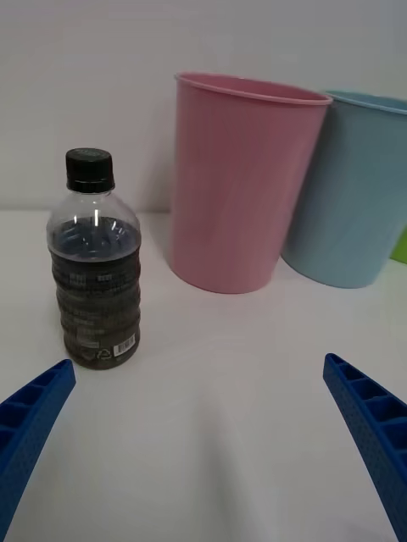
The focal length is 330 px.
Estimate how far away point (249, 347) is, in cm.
34.2
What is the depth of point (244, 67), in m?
0.465
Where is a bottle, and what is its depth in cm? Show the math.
Location: (95, 265)
Edges: (52, 259), (139, 259)
Size in the image = 139 - 52 = 87 px
True size ≈ 6.3 cm
Depth = focal length × true size / size in the image = 330 × 6.3 / 87 = 23.9 cm
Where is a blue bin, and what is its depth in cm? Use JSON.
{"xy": [359, 190], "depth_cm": 39.0}
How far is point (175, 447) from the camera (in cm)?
24.2
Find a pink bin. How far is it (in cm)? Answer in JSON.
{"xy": [238, 181], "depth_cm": 33.8}
